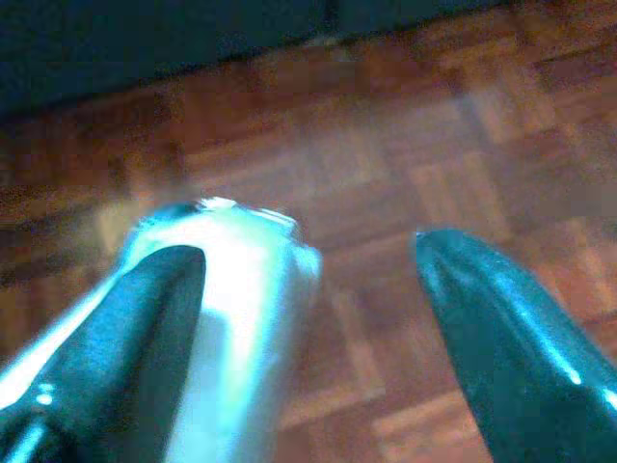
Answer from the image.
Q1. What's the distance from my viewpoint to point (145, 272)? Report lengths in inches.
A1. It's about 3.0 inches away.

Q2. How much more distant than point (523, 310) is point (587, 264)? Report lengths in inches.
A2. The gap is 18.6 inches.

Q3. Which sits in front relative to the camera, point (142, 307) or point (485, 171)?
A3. I'd say point (142, 307).

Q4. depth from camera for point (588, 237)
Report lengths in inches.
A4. Its depth is about 21.3 inches.

